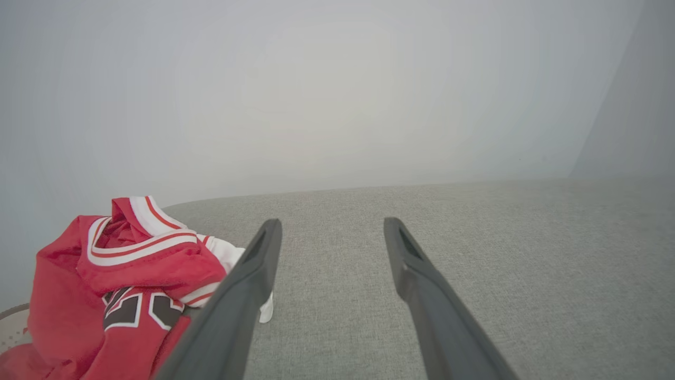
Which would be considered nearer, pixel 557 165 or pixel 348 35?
pixel 348 35

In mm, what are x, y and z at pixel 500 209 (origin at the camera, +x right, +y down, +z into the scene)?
(220, 36, 342)

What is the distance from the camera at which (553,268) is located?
24.8 centimetres

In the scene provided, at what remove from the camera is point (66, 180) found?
21.66 inches

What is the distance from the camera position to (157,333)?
0.187 metres

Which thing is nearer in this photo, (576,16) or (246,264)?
(246,264)

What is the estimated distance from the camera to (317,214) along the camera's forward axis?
1.180ft

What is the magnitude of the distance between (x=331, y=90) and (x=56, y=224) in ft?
2.396

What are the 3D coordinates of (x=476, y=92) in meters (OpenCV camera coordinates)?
(0.291, -0.186, 0.530)

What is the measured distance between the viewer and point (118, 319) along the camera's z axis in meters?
0.178

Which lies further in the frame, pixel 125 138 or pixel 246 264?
pixel 125 138

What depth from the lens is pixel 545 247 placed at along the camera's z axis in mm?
274

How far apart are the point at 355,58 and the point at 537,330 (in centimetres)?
46.6

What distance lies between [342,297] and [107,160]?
59.4 cm

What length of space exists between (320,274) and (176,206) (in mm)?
295

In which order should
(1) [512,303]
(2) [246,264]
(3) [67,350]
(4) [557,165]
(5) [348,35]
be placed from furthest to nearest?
(4) [557,165] → (5) [348,35] → (1) [512,303] → (3) [67,350] → (2) [246,264]

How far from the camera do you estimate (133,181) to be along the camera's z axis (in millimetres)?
562

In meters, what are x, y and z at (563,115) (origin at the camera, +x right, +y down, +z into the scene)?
(0.519, -0.152, 0.572)

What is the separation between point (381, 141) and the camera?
56.0 cm

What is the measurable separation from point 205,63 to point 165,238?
0.364 metres

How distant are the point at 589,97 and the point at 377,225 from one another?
24.36 inches

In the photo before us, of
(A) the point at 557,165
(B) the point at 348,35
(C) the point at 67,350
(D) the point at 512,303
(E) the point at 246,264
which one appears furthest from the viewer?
(A) the point at 557,165

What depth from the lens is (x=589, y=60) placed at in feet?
1.704
